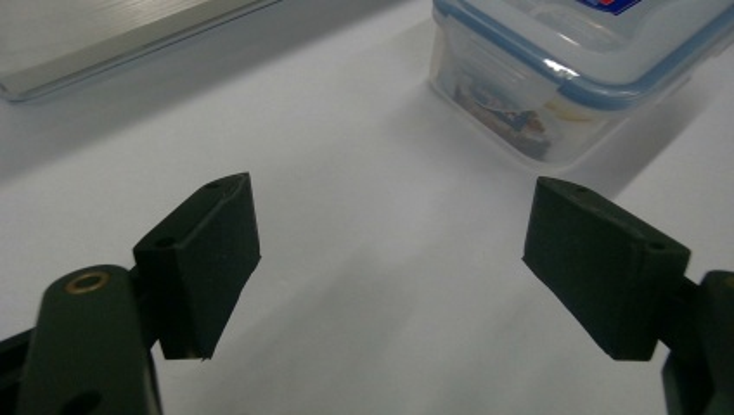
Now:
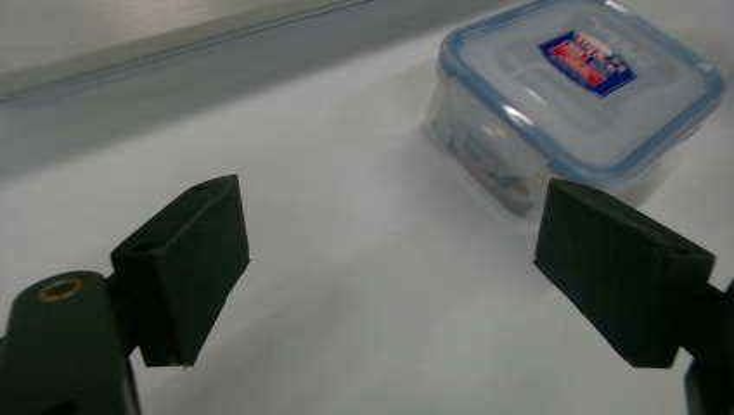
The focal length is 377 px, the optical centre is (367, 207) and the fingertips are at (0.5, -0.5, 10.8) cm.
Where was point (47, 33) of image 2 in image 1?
[52, 32]
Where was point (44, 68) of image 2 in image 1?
[51, 64]
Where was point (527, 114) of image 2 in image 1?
[532, 42]
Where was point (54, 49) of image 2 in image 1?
[59, 45]
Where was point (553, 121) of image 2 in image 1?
[562, 46]
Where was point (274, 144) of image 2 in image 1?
[278, 119]
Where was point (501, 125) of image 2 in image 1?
[505, 58]
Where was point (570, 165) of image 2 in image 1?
[584, 85]
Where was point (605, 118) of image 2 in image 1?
[621, 35]
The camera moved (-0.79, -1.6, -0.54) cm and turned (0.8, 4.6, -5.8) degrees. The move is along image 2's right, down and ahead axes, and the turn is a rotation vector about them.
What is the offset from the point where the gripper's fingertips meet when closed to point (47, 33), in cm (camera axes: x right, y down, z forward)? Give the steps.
Same point in image 1: (52, 32)
Lens distortion: small
With the camera's turn undone = (52, 32) rotated by (-0.8, -4.6, 5.8) degrees = (21, -9)
Parallax in y = -9 - 33 = -42 px
Pixels from centre = -9 - 207 = -216 px
Depth = (focal length * move down - pixels from centre * move ahead) / parallax = (377 * (-1.6) - (-216) * (-0.54)) / (-42) = (-603.2 - 116.64) / (-42) = -719.84 / (-42) = 17.1 cm
Right of the camera = (x - centre x) * depth / focal length = (47 - 367) * 17.1 / 377 = -14.5 cm
Down from the camera = (y - centre y) * depth / focal length = (33 - 207) * 17.1 / 377 = -7.9 cm
Offset = (right, down, depth) - fingertips = (-14.5, -7.9, 17.1) - (0.5, -0.5, 10.8) = (-15.0, -7.4, 6.3) cm
If I closed now, would that point be between the fingertips? no
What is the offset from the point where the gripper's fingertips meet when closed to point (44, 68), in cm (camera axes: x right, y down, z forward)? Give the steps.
Same point in image 1: (51, 64)
Lens distortion: small
With the camera's turn undone = (51, 64) rotated by (-0.8, -4.6, 5.8) degrees = (15, 25)
Parallax in y = 25 - 68 = -43 px
Pixels from centre = 25 - 207 = -182 px
Depth = (focal length * move down - pixels from centre * move ahead) / parallax = (377 * (-1.6) - (-182) * (-0.54)) / (-43) = (-603.2 - 98.28) / (-43) = -701.48 / (-43) = 16.3 cm
Right of the camera ~ -14.1 cm
Down from the camera ~ -6.1 cm
Offset = (right, down, depth) - fingertips = (-14.1, -6.1, 16.3) - (0.5, -0.5, 10.8) = (-14.6, -5.6, 5.5) cm
If I closed now, would that point be between the fingertips? no
